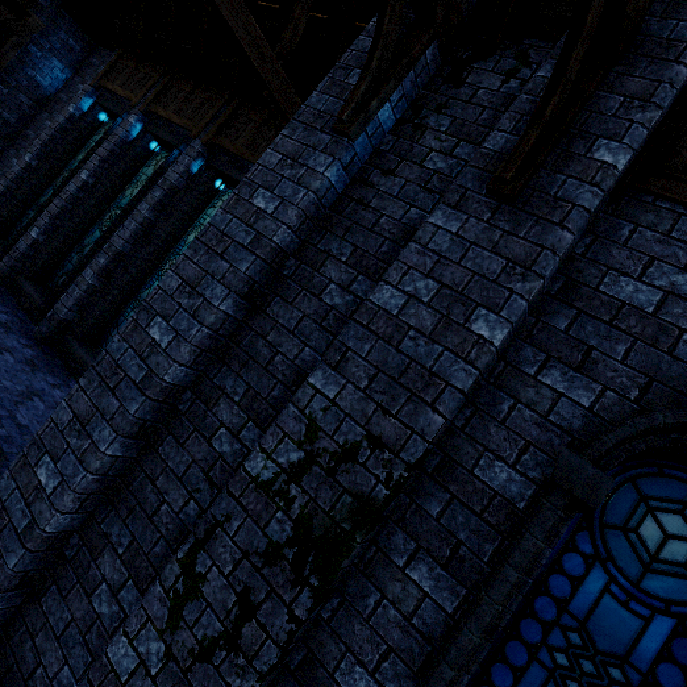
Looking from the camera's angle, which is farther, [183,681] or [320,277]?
[320,277]

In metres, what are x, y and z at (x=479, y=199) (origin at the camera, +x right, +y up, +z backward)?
(1.01, 1.07, -3.01)

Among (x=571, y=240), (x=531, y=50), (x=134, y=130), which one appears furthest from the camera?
(x=134, y=130)

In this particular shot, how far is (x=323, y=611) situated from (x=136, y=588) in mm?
1577

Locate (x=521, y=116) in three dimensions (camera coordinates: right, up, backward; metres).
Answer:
(1.38, 1.75, -3.09)

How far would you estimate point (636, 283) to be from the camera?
8.78 feet

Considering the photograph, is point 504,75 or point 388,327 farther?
point 504,75

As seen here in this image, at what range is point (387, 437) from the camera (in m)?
2.72

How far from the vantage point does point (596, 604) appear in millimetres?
2611

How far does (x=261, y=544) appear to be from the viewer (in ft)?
9.28

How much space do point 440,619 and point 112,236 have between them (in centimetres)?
1086

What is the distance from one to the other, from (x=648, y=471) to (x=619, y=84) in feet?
8.98

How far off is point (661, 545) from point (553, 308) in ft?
5.35

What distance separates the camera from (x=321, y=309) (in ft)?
11.8

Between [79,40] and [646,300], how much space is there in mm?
17463

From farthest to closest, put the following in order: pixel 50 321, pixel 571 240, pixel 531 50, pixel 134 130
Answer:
1. pixel 134 130
2. pixel 50 321
3. pixel 531 50
4. pixel 571 240

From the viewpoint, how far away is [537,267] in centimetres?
268

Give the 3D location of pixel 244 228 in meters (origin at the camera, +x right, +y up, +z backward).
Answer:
(-0.88, 1.05, -3.83)

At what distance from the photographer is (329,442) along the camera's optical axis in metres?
2.86

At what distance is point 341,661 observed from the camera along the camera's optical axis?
2.69 m

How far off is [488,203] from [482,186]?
0.17 metres

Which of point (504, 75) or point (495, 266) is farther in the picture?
point (504, 75)

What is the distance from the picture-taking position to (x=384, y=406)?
110 inches
